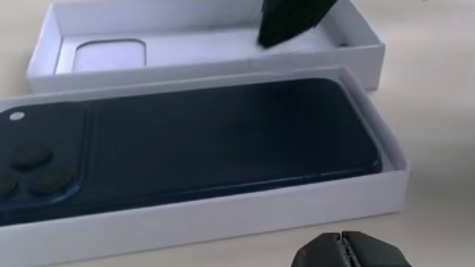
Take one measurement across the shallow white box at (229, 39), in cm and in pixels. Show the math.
Real size ≈ 18.2 cm
Edges: (37, 42), (377, 38)
Apparent size = √((377 − 37)² + (42 − 38)²) = 340 px
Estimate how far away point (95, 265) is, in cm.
18.8
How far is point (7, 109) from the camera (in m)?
0.225
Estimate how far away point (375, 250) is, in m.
0.084
